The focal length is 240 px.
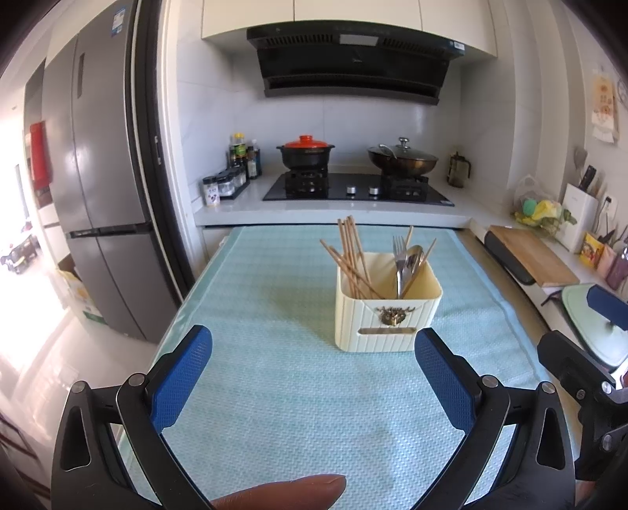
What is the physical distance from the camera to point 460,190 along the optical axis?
1060 millimetres

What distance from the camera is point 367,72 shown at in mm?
845

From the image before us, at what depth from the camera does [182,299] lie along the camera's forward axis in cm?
95.3

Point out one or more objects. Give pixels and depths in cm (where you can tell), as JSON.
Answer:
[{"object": "metal fork", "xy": [399, 259], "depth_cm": 39.7}, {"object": "cream ribbed utensil holder", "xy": [387, 314], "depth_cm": 33.0}, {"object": "light blue table mat", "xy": [283, 392], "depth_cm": 32.9}, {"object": "fridge", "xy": [98, 196]}]

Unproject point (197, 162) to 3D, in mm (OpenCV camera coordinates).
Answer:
(-437, -371, 798)

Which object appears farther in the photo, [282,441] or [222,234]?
[222,234]

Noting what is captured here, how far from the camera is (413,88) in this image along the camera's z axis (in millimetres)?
898

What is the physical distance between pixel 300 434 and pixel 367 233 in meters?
0.608

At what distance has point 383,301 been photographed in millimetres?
321

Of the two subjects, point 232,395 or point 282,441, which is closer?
point 282,441

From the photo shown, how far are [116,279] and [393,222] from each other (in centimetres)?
130.6

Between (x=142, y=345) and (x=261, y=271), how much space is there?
1.234 metres

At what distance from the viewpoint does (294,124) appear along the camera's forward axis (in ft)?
3.702

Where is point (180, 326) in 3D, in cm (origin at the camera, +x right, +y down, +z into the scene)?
(-27.1, 13.7, 43.5)

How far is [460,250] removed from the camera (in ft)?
2.161

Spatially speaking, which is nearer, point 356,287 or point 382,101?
point 356,287

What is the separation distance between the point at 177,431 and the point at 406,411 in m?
0.345

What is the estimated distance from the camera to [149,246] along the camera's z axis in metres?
0.815
